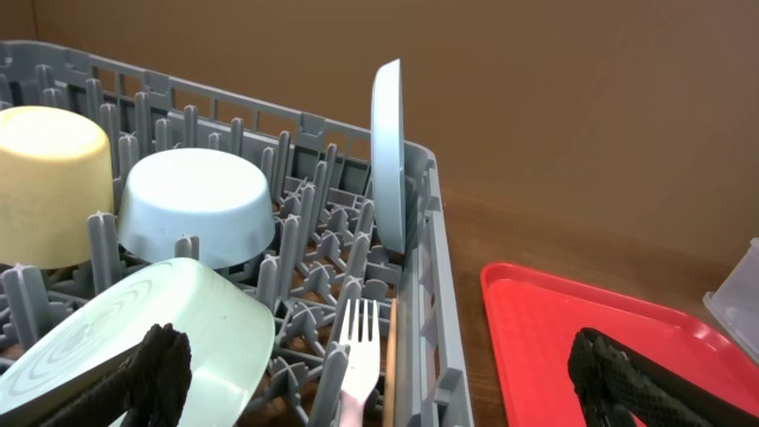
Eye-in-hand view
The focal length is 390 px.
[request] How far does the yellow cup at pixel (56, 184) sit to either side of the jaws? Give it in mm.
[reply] left 187 millimetres
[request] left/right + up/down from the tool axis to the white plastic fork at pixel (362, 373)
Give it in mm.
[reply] left 9 millimetres, then down 102 millimetres
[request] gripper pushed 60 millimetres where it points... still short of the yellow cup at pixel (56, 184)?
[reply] yes
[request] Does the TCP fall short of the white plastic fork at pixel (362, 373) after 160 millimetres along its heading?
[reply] no
